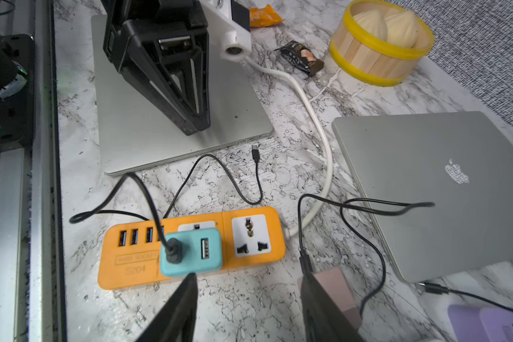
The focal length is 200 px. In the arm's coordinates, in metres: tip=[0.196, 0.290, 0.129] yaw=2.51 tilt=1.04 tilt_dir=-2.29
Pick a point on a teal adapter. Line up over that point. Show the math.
Teal adapter: at (190, 252)
Going straight down, the gripper lands at: (234, 298)
Error right in the picture ≈ -0.037 m
Error up in the picture ≈ 0.021 m
Picture right, in the arm's axes = (cos(yaw), sin(yaw)) = (cos(2.51), sin(2.51)) = (-0.807, 0.590)
Picture up, in the arm's axes = (-sin(yaw), cos(yaw)) = (-0.590, -0.807)
Move = error right * picture right + error up * picture up = -0.037 * (-0.807, 0.590) + 0.021 * (-0.590, -0.807) = (0.017, -0.039) m
Target = tip + move = (0.196, 0.290) + (0.017, -0.039) = (0.213, 0.251) m
Distance to move = sqrt(0.017^2 + (-0.039)^2) = 0.043 m
Lined up already (within 0.02 m)? 0.043 >= 0.02, so no
